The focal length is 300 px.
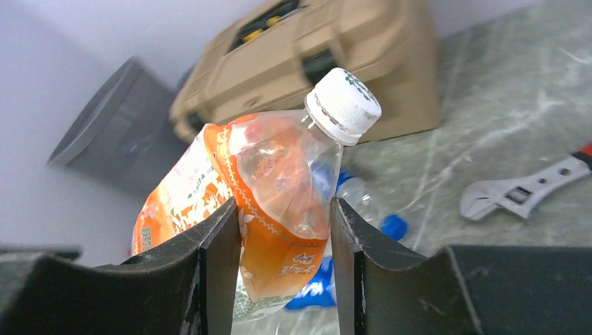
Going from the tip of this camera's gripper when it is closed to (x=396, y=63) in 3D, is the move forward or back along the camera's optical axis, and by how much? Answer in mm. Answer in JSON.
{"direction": "forward", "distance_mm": 175}

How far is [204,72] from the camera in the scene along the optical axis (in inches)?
21.30

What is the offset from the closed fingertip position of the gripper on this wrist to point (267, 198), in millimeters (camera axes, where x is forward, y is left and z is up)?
(-21, 9, 5)

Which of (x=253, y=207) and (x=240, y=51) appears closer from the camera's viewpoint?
(x=253, y=207)

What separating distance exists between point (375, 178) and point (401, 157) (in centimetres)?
4.9

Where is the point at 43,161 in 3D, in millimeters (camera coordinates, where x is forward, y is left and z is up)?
(667, 575, 10)

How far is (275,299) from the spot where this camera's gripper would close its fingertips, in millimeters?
49

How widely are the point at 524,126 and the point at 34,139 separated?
91.3 cm

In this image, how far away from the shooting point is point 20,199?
0.627m

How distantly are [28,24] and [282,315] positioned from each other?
2.825 ft

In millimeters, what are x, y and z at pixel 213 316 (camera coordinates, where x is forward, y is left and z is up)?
(88, 26, -44)

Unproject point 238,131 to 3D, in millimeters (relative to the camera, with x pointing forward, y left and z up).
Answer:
(142, 29, 16)

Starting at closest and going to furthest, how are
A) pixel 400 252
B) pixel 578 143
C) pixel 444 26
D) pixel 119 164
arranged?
1. pixel 400 252
2. pixel 578 143
3. pixel 444 26
4. pixel 119 164

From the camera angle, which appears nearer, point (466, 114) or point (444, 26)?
point (466, 114)

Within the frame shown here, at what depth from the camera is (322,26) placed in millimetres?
347

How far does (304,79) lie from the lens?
0.369 metres

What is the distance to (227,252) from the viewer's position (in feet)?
0.344

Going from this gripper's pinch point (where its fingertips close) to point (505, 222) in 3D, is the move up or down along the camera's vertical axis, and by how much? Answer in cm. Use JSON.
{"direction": "down", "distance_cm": 4.3}

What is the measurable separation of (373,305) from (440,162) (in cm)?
38.8

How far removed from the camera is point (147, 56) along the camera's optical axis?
2.481ft

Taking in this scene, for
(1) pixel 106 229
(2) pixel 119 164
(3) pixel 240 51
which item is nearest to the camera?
(3) pixel 240 51

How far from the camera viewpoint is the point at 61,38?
2.444ft

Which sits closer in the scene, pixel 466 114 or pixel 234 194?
pixel 234 194

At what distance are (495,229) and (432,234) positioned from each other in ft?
0.218

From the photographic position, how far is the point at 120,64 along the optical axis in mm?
807

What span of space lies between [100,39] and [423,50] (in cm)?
76.2

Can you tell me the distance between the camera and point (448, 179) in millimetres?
390
